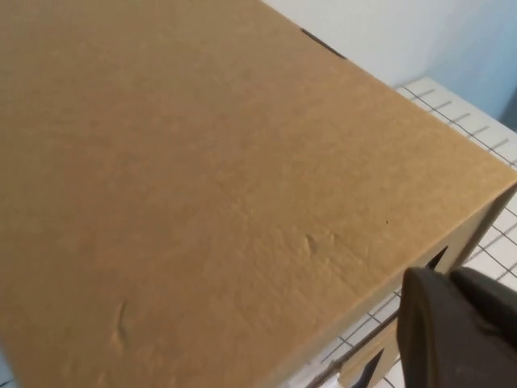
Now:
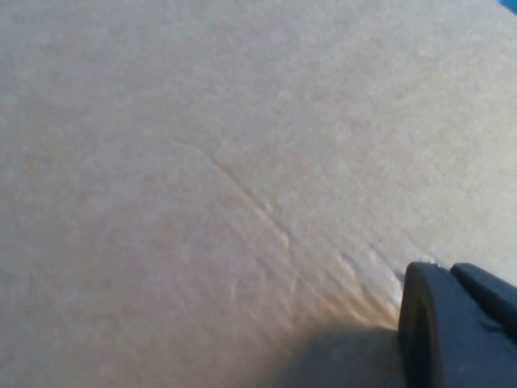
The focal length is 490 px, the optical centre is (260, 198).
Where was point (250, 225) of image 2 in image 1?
[230, 209]
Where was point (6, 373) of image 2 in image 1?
[115, 260]
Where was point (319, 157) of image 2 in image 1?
[271, 179]
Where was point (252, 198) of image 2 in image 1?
[232, 197]
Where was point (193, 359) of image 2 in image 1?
[197, 261]
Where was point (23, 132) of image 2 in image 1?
[122, 167]
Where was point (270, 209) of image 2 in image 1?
[241, 203]
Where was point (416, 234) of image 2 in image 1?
[320, 217]
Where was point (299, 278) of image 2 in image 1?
[252, 233]
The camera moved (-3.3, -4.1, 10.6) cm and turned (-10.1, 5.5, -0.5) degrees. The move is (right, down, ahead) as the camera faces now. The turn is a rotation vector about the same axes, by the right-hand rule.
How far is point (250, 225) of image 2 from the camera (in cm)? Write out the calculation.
In image 1: (230, 209)
Lens distortion: small
Without the rotation = (230, 209) rotated by (10.1, -5.5, 0.5) degrees = (182, 121)
Parallax in y = 121 − 225 = -104 px
Pixels from centre = 121 − 198 = -77 px
Depth = (focal length × move down − pixels from centre × move ahead) ÷ parallax = (490 × (-4.1) − (-77) × 10.6) ÷ (-104) = (-2009 − (-816.2)) ÷ (-104) = -1192.8 ÷ (-104) = 11.5 cm
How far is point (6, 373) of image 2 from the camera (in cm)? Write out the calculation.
In image 1: (115, 260)
Lens distortion: small
Without the rotation = (115, 260) rotated by (10.1, -5.5, 0.5) degrees = (63, 172)
Parallax in y = 172 − 373 = -201 px
Pixels from centre = 172 − 198 = -26 px
Depth = (focal length × move down − pixels from centre × move ahead) ÷ parallax = (490 × (-4.1) − (-26) × 10.6) ÷ (-201) = (-2009 − (-275.6)) ÷ (-201) = -1733.4 ÷ (-201) = 8.6 cm
